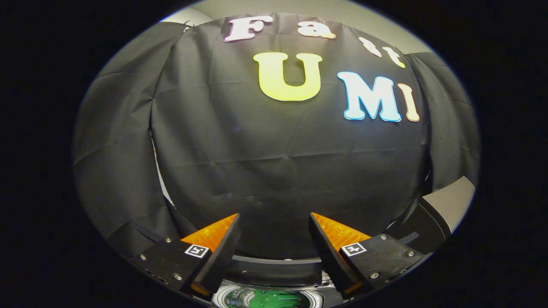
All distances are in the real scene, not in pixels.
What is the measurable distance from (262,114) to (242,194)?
40.7 cm

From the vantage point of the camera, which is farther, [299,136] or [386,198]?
[386,198]

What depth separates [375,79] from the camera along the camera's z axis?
0.50 meters

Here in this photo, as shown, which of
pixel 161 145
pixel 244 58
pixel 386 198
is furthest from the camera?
pixel 386 198

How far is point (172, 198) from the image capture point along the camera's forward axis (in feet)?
1.61

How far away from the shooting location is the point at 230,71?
47.6cm

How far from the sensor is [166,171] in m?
0.46

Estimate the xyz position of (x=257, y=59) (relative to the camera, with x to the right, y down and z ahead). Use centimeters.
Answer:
(-9.2, -53.4, 48.7)

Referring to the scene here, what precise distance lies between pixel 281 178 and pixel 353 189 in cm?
39.2

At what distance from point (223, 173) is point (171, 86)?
52.3cm

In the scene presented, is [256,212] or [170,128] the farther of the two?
[256,212]

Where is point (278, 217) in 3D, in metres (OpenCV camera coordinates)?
(0.006, 0.332, 0.654)

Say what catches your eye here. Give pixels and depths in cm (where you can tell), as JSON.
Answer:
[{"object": "clothes", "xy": [269, 298]}, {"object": "black cloth wall", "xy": [265, 171], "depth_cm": 59.3}, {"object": "washing machine", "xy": [274, 273]}]

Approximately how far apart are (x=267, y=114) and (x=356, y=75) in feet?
1.74

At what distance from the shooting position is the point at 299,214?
2.173 feet

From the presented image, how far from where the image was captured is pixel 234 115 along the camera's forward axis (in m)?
0.52

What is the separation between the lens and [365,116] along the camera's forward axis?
1.851ft

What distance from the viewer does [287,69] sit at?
0.52 metres
